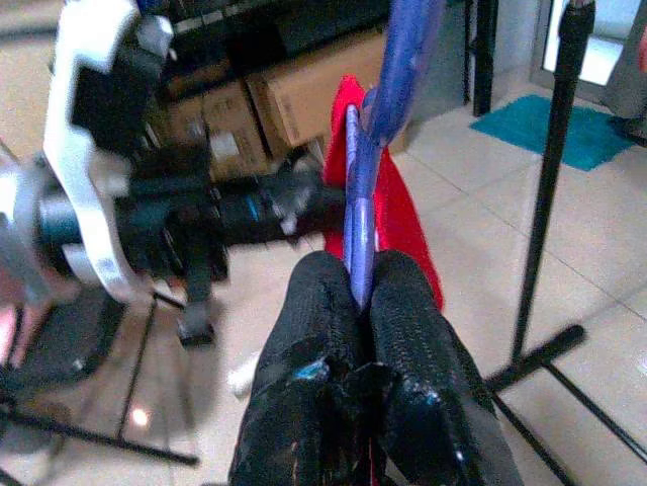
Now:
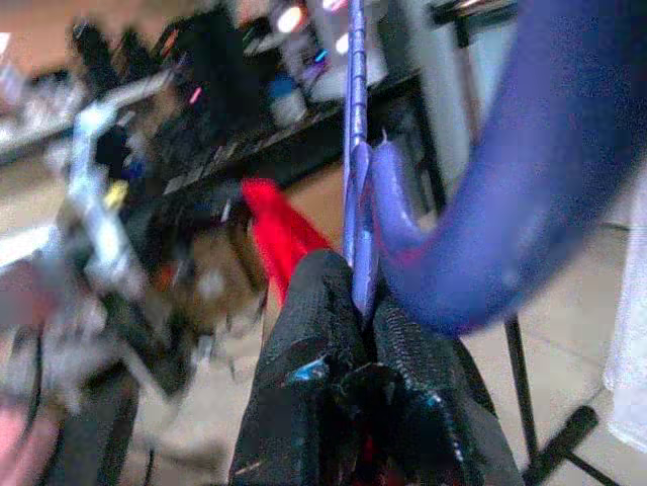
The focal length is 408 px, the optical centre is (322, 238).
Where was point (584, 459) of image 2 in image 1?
[563, 369]
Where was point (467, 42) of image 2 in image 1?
out of view
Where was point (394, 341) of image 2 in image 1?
on the gripper
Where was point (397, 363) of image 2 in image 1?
on the gripper
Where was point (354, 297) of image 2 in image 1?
on the gripper
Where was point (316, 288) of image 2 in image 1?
on the gripper
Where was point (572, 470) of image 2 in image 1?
[548, 376]
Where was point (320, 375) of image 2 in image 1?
on the gripper
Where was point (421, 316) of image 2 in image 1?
on the gripper
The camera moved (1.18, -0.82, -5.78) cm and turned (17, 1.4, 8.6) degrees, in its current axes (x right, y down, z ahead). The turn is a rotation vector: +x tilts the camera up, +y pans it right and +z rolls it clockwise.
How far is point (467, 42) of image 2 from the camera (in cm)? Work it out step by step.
In image 1: out of view, so can't triangulate
Depth ≈ 50.6 cm
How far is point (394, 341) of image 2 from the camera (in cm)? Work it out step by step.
In image 1: it moves with the camera, so can't triangulate
Depth ≈ 6.8 cm
